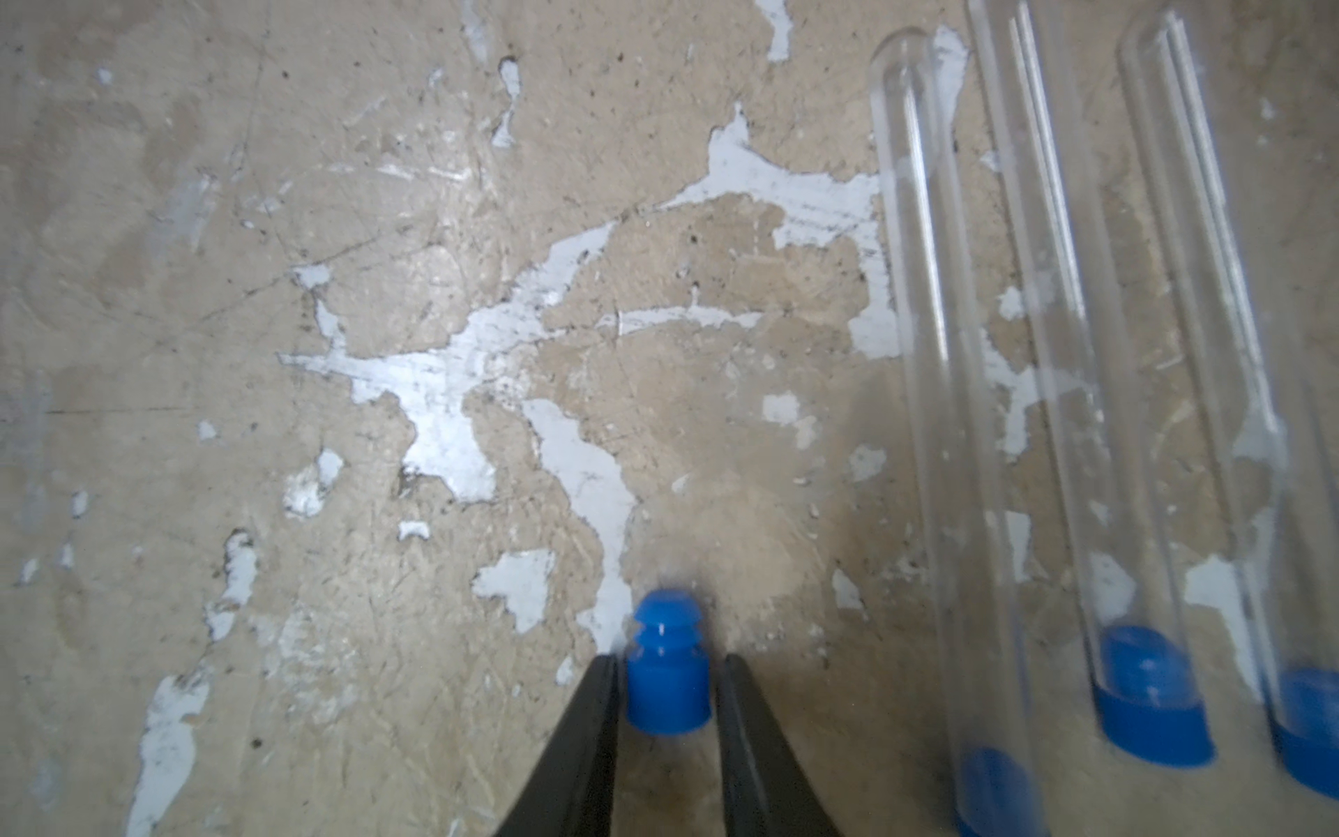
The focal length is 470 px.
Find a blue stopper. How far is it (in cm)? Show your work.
Location: (667, 682)
Opposite edges: (626, 663), (709, 662)
Size in the image = √((709 − 626)² + (663 − 662)²) = 83 px
Physical size ≈ 1.6 cm
Depth = focal length × physical size ÷ size in the image = 470 × 1.6 ÷ 83 = 9.1 cm
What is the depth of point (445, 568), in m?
0.097
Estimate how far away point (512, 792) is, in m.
0.097
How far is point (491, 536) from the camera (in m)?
0.098
